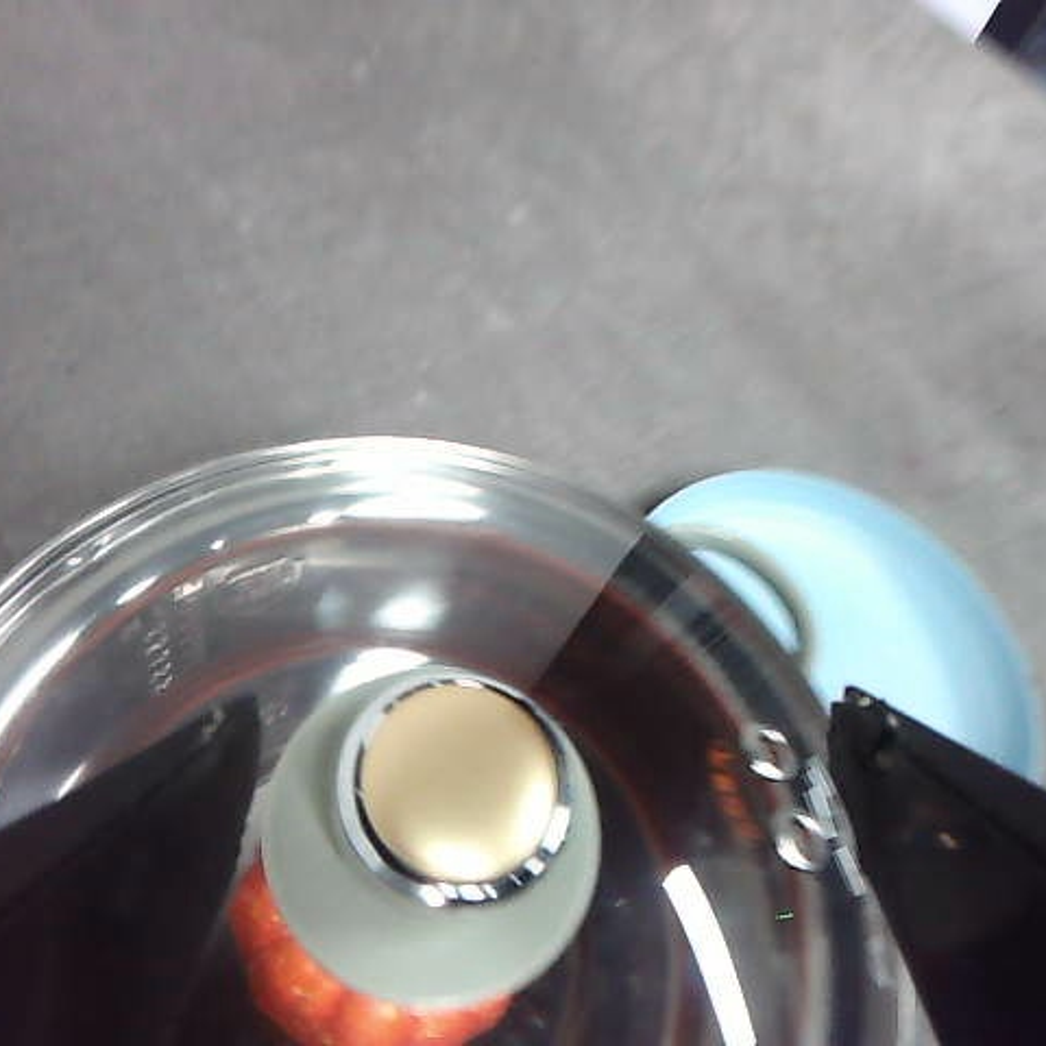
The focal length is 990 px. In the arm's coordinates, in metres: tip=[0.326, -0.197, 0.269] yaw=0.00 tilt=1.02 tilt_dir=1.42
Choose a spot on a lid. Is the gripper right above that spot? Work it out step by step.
Lid: at (543, 807)
Spot straight below the gripper: (473, 870)
Error right in the image: about 0.013 m
Error up in the image: about 0.013 m
Image right, in the arm's axes = (cos(yaw), sin(yaw)) = (cos(0.00), sin(0.00)) = (1.000, 0.000)
Image up, in the arm's axes = (-sin(yaw), cos(yaw)) = (0.000, 1.000)
Move = error right * image right + error up * image up = 0.013 * (1.000, 0.000) + 0.013 * (0.000, 1.000) = (0.013, 0.013) m
Goal = tip + move = (0.326, -0.197) + (0.013, 0.013) = (0.339, -0.184) m
Distance to move = sqrt(0.013^2 + 0.013^2) = 0.018 m
Lined up (within 0.02 m)? 0.018 < 0.02, so yes
